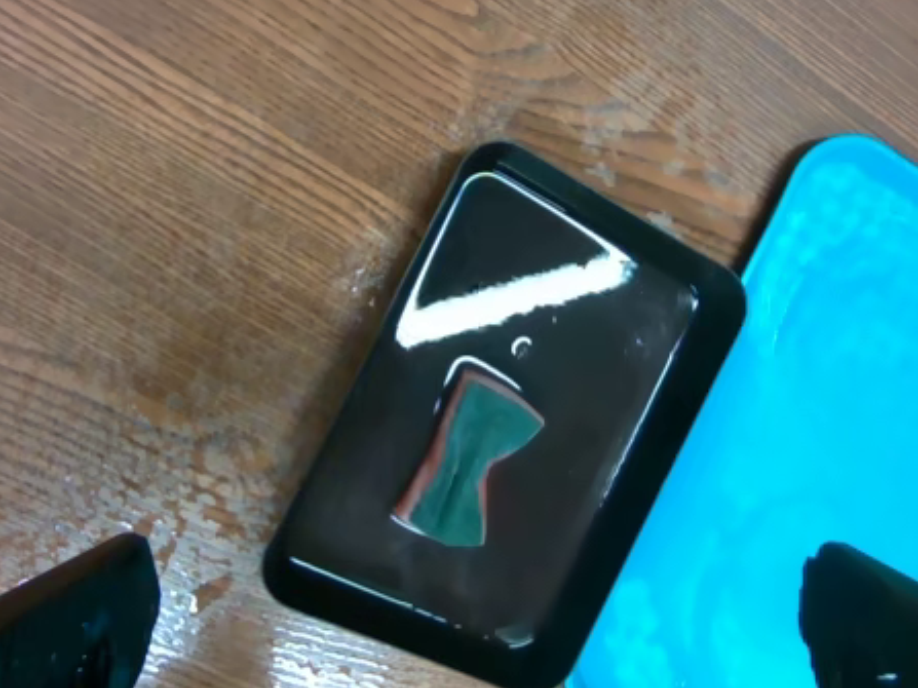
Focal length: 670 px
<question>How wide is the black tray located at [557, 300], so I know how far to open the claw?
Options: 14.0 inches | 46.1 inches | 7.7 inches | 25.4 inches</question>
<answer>7.7 inches</answer>
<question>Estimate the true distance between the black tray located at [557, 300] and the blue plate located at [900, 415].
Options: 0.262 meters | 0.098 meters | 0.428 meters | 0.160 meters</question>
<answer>0.262 meters</answer>
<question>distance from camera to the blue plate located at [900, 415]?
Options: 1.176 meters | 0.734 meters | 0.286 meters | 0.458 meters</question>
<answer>0.458 meters</answer>
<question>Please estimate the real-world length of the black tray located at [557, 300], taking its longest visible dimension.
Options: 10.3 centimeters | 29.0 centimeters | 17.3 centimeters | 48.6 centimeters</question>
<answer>29.0 centimeters</answer>
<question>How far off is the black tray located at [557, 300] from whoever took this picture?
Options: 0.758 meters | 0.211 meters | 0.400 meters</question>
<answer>0.400 meters</answer>
